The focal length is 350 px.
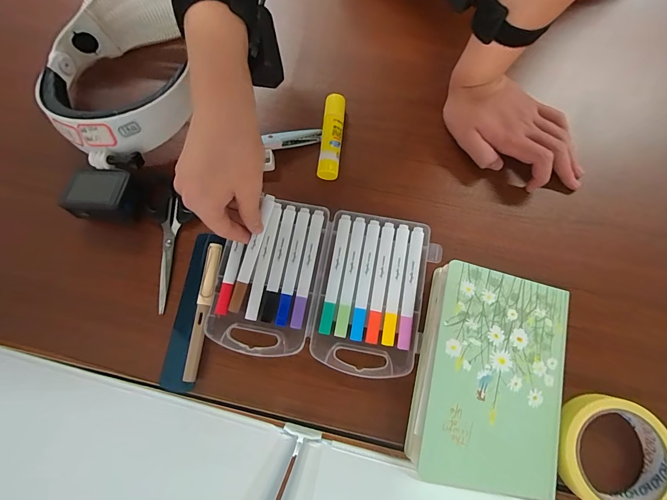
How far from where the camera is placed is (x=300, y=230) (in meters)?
0.374

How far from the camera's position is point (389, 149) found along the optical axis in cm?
41.6

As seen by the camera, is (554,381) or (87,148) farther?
(87,148)

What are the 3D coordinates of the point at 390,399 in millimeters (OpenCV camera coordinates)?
(57, 150, 346)

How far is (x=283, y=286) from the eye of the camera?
360 mm

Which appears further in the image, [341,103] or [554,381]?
[341,103]

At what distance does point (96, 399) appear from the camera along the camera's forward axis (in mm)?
699

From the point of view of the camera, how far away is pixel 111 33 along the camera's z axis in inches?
16.82

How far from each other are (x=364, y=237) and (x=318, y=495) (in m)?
0.666

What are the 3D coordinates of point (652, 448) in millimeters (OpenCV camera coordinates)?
(291, 181, 316)

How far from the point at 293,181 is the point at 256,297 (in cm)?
13.8

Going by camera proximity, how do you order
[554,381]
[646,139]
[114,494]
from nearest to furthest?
[554,381] → [646,139] → [114,494]

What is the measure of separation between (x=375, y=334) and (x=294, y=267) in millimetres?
107

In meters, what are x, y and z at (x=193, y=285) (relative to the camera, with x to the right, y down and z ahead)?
(-0.152, 0.039, 0.376)

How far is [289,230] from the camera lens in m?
0.374

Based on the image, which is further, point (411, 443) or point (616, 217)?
point (616, 217)

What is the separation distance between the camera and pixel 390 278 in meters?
0.358

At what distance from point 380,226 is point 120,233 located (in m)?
0.297

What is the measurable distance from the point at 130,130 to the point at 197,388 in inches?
10.83

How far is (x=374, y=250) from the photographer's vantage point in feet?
1.200

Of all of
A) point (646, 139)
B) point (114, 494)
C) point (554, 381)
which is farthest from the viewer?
point (114, 494)

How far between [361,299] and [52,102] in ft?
1.308

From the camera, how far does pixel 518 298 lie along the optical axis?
13.06 inches
